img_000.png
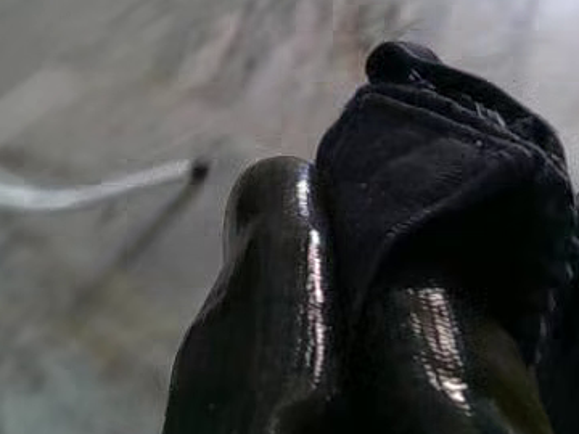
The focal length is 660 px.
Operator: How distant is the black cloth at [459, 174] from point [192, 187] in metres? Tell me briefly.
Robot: About 0.910 metres apart.
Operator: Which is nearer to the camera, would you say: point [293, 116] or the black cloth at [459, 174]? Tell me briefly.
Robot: the black cloth at [459, 174]
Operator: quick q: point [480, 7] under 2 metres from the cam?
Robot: Yes.
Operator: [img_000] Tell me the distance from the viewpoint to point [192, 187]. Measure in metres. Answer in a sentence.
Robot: It's 0.963 metres away.
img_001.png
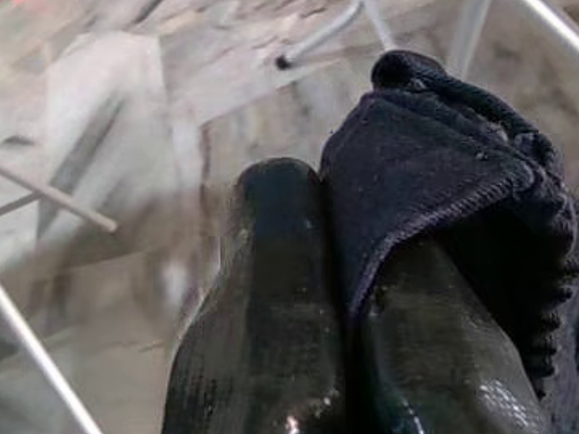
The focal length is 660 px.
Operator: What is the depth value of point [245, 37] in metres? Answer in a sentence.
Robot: It's about 1.342 metres away.
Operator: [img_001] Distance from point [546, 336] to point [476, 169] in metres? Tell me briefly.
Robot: approx 0.024 metres
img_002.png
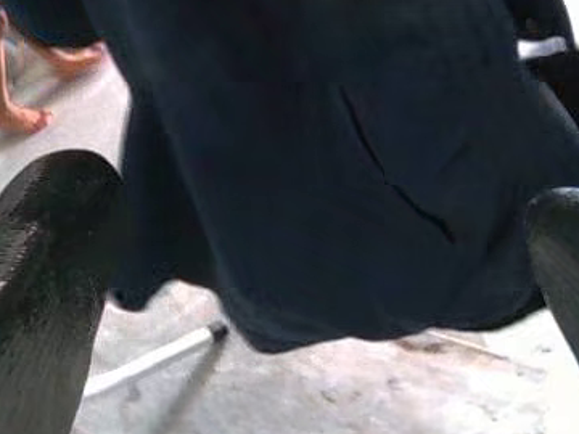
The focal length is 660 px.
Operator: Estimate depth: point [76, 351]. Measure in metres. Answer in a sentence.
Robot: Its depth is about 0.084 metres.
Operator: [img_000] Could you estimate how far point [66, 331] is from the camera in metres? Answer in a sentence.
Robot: Point [66, 331] sits about 0.887 metres away.
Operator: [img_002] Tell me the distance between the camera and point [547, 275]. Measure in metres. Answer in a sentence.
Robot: The camera is 0.099 metres from point [547, 275].
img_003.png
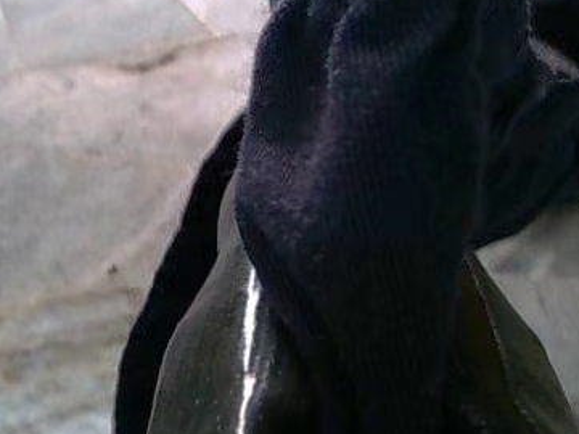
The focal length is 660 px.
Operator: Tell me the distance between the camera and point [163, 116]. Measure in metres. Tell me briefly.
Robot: Around 0.847 metres.
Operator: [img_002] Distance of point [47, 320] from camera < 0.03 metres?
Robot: No.
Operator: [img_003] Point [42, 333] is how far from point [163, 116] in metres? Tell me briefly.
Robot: About 0.309 metres apart.
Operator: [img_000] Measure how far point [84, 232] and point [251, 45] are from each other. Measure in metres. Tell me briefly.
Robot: Roughly 0.418 metres in a straight line.
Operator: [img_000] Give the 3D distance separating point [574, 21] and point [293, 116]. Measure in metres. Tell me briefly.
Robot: About 0.468 metres apart.
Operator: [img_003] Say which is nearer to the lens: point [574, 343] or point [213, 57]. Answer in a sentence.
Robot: The closer one is point [574, 343].
